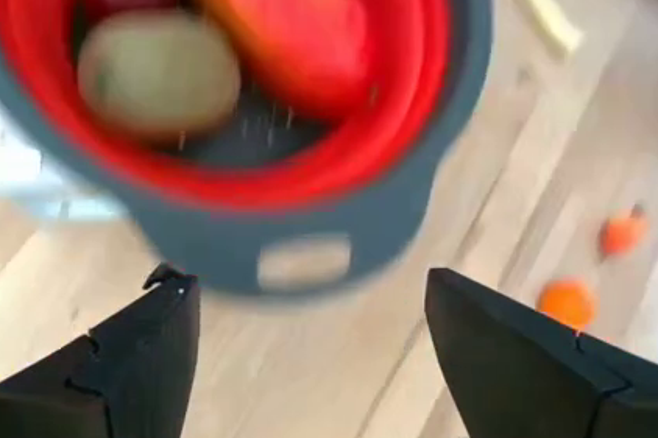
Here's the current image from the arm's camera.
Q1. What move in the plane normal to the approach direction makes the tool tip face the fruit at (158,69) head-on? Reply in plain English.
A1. Lining up the fingers on the fruit at (158,69) means moving them 0.048 metres left and 0.037 metres up.

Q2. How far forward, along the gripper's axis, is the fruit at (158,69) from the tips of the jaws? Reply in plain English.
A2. The forward distance from the fingertips along the gripper's axis to the fruit at (158,69) is 0.088 metres.

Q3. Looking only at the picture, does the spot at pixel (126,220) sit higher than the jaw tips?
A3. Yes.

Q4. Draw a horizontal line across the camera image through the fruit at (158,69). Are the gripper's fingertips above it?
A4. No.

